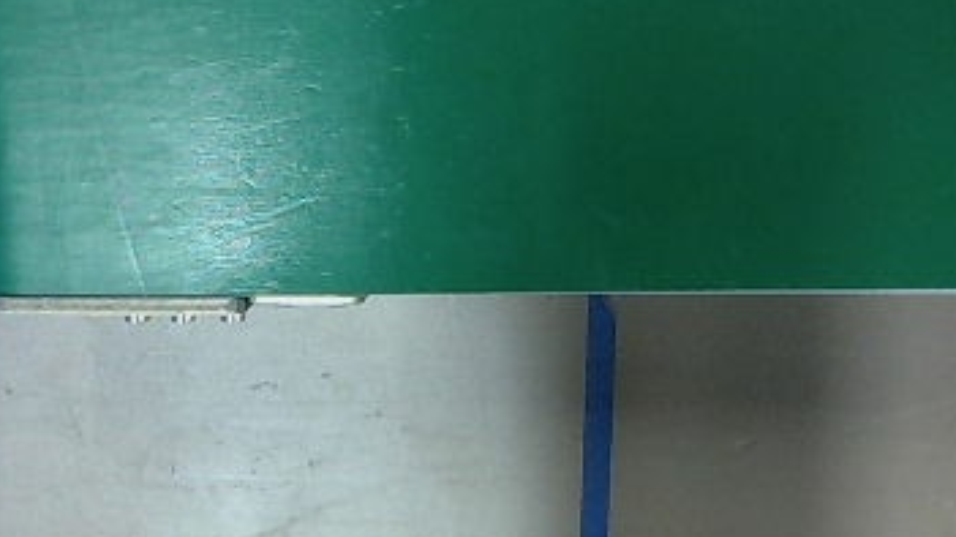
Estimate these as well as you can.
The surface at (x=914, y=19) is 71 mm above the table.
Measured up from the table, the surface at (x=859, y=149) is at 71 mm.
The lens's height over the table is 429 mm.
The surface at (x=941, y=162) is 71 mm above the table.
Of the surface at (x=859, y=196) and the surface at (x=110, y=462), the surface at (x=110, y=462) is lower.
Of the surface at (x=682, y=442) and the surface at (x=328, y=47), the surface at (x=682, y=442) is lower.
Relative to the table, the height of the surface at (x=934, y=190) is 71 mm.
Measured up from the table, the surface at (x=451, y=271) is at 71 mm.
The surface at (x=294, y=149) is 70 mm above the table.
